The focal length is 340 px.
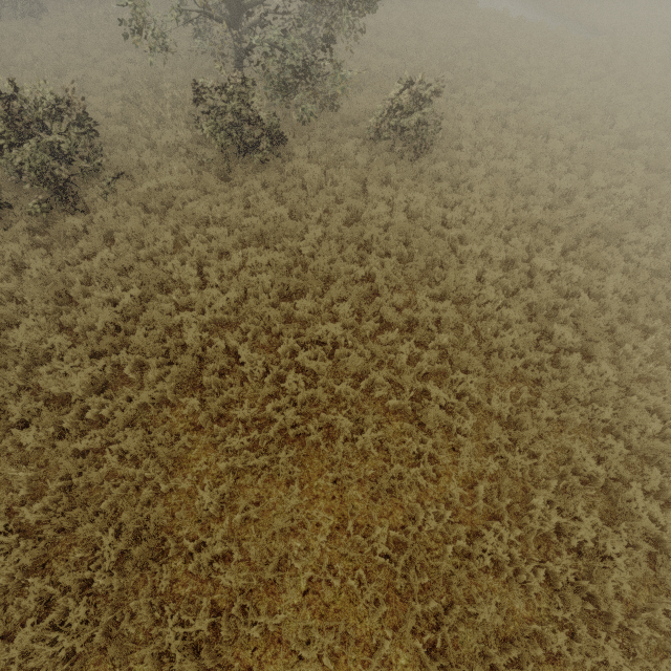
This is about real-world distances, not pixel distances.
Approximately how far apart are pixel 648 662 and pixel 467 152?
14257 millimetres

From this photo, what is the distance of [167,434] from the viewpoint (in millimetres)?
6551

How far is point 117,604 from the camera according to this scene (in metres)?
5.32

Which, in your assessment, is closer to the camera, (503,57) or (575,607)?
(575,607)

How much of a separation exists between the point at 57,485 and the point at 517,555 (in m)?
8.15

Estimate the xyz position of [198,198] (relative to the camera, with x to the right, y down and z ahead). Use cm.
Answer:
(-429, -429, 1053)

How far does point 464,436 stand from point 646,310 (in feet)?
20.1

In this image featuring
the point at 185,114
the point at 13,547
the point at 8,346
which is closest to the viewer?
the point at 13,547

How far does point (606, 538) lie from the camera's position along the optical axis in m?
5.80

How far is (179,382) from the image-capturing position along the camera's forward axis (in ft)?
23.7

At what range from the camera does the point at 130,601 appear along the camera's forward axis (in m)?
5.34

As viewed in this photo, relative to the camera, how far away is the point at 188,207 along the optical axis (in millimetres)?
10289

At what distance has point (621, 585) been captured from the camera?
5566mm

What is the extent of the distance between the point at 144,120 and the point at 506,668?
17.9 meters

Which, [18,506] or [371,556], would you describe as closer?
[371,556]

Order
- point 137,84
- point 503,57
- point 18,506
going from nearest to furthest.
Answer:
point 18,506
point 137,84
point 503,57

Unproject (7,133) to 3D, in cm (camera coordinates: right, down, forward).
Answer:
(-825, -508, 845)

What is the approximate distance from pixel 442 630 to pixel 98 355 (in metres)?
8.59

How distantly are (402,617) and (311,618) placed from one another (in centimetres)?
144

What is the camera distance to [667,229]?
10.5m

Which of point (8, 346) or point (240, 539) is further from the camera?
point (8, 346)

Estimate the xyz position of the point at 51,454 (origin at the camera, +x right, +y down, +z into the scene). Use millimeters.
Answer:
(-5481, 2300, 6484)

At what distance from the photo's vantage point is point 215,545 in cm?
548
